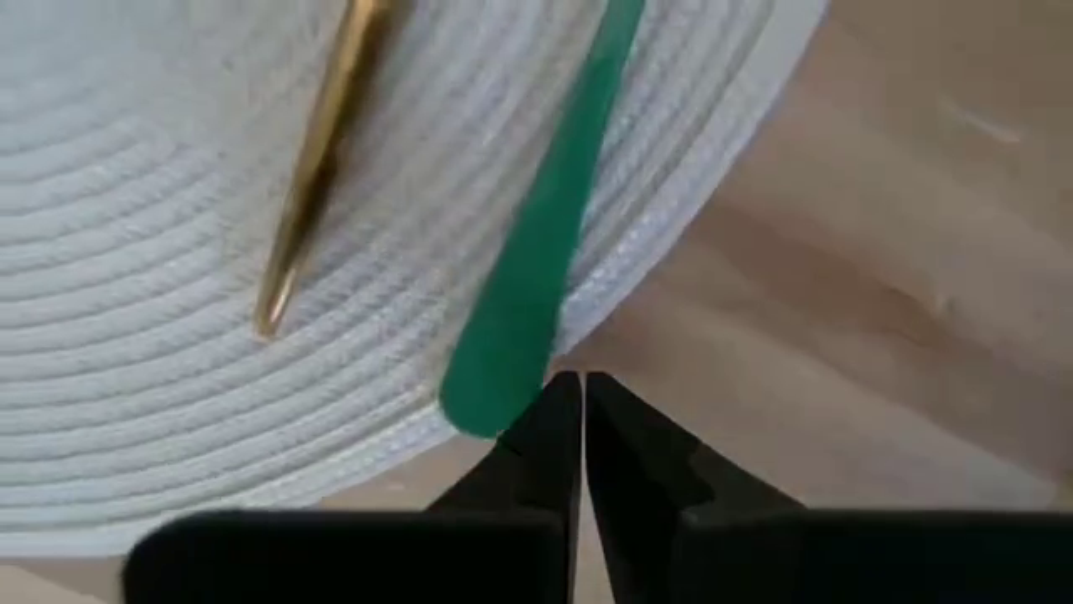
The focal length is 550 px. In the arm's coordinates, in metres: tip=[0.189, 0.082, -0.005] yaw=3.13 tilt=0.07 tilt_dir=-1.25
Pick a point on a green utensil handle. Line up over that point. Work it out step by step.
Green utensil handle: pixel (547, 252)
Going straight down, the gripper lands at: (585, 372)
Error right in the image ~ -0.008 m
Error up in the image ~ 0.028 m
Image right, in the arm's axes = (cos(yaw), sin(yaw)) = (cos(3.13), sin(3.13)) = (-1.000, 0.012)
Image up, in the arm's axes = (-sin(yaw), cos(yaw)) = (-0.012, -1.000)
Move = error right * image right + error up * image up = -0.008 * (-1.000, 0.012) + 0.028 * (-0.012, -1.000) = (0.008, -0.028) m
Target = tip + move = (0.189, 0.082) + (0.008, -0.028) = (0.197, 0.054) m
Length of the move = sqrt(0.008**2 + (-0.028)**2) = 0.029 m
Already lined up (within 0.02 m)? 0.029 >= 0.02, so no
